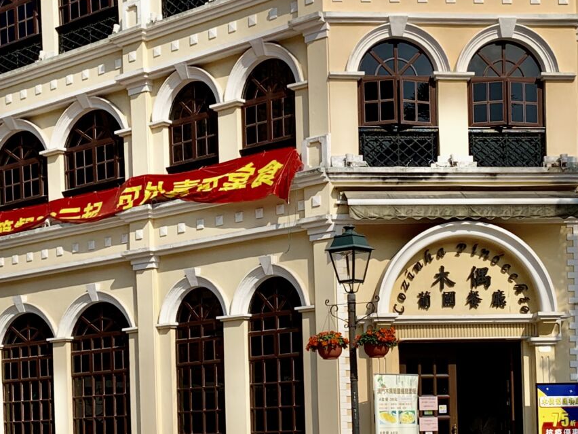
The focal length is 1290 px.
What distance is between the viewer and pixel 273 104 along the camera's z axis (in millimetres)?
23623

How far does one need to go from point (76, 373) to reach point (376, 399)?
862cm

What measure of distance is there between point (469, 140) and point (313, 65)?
3.03 meters

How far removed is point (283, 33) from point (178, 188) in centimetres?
374

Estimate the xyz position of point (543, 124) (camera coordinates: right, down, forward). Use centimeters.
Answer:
(447, -162, 2243)

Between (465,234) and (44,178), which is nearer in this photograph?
(465,234)

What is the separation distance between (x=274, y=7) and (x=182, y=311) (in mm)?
6254

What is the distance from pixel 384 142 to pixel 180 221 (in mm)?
4852

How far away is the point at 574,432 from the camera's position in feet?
67.8

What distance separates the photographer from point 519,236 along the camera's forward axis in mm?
22024

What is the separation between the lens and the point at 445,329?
2183cm

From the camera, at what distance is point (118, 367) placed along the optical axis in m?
26.5

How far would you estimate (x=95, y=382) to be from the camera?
27.0 m

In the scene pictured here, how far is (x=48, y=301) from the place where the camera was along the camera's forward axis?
28.0m

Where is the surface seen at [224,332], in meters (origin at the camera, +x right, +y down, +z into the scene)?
(-1.20, 2.15, 24.24)

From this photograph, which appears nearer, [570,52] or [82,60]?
[570,52]

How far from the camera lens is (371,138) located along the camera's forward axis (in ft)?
73.2

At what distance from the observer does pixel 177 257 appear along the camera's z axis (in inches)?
994

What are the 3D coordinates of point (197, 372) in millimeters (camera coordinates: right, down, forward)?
(-1752, 2985, 24991)

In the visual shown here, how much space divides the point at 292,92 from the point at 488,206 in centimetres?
419

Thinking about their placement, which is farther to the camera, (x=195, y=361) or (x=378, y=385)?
(x=195, y=361)
